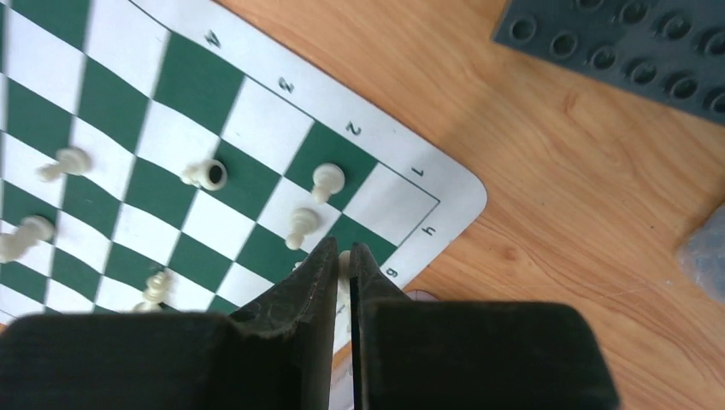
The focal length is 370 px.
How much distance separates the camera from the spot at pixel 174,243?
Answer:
Approximately 231 millimetres.
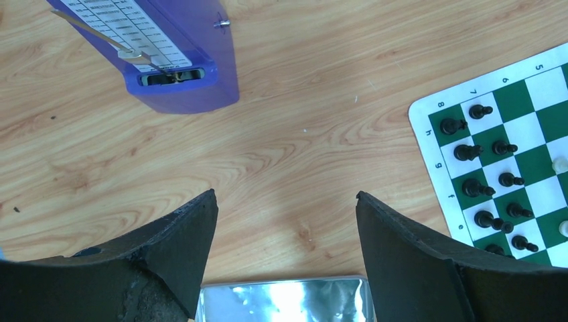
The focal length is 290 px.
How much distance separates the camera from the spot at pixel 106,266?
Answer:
Approximately 58 millimetres.
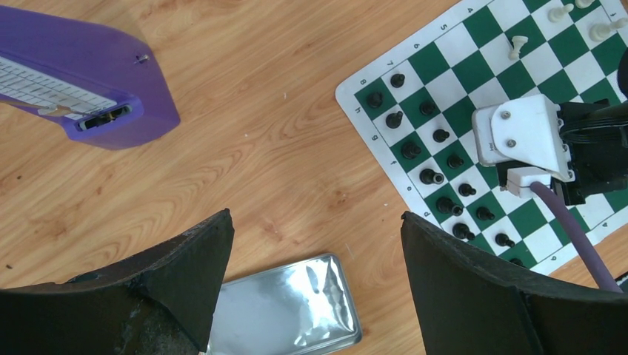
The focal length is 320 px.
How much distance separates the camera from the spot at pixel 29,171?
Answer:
Approximately 374 millimetres.
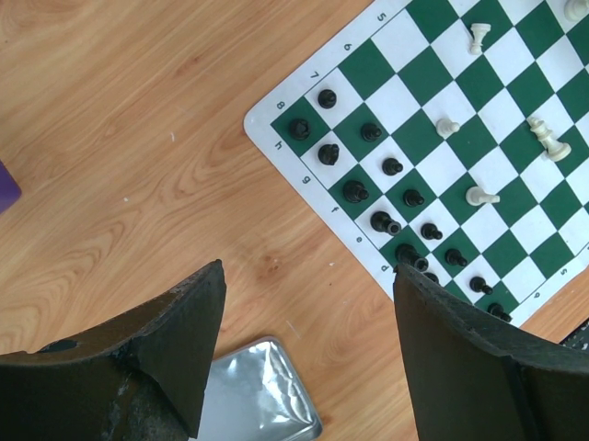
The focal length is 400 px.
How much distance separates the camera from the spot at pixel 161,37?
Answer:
Approximately 314 millimetres.
